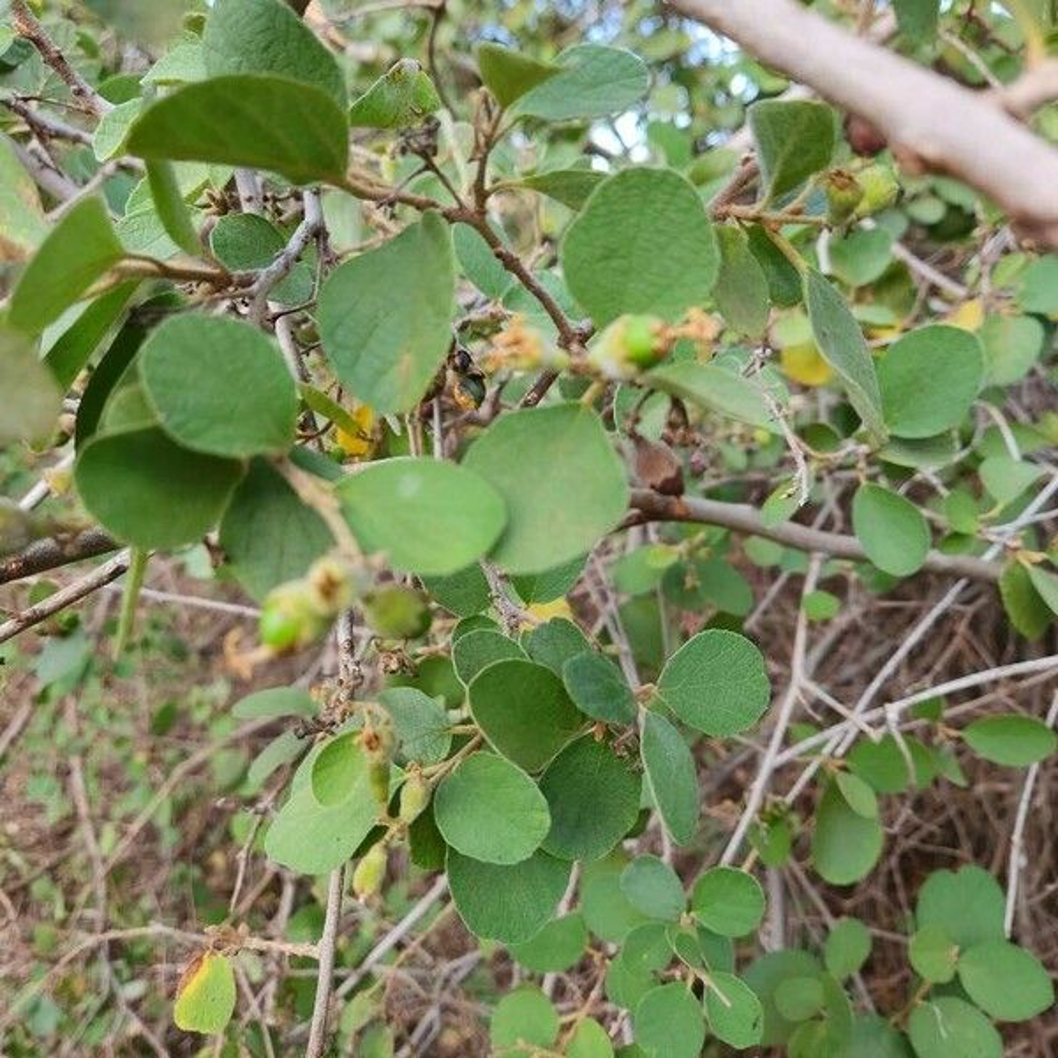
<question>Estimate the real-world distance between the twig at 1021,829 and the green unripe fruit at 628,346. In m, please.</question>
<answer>0.372 m</answer>
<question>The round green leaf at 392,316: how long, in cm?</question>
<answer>3.5 cm</answer>
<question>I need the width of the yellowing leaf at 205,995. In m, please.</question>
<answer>0.015 m</answer>
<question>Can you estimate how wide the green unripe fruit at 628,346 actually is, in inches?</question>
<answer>0.4 in</answer>
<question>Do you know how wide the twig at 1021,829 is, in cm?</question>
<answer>0.3 cm</answer>
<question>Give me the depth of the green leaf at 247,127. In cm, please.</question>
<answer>26.0 cm</answer>
